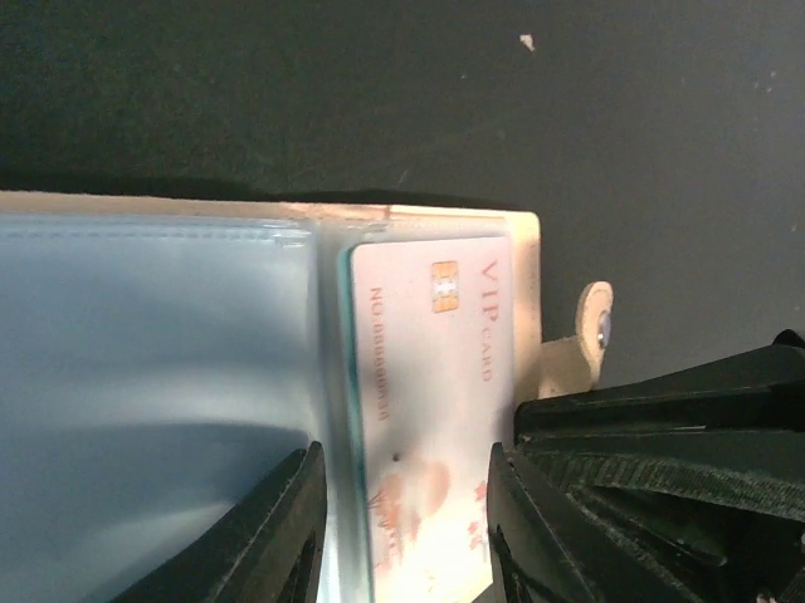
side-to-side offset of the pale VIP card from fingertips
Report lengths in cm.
0.6 centimetres right
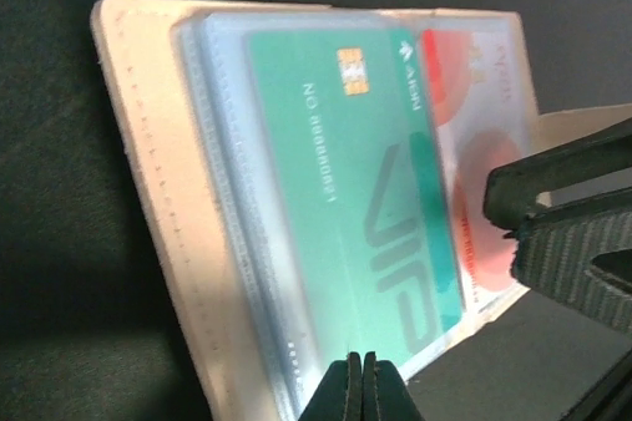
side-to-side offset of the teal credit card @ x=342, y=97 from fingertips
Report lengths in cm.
0.5 centimetres left
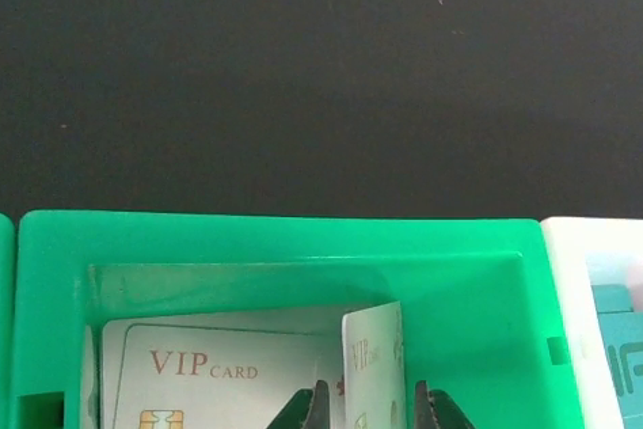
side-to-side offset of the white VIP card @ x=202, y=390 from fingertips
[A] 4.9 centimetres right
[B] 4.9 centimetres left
[B]
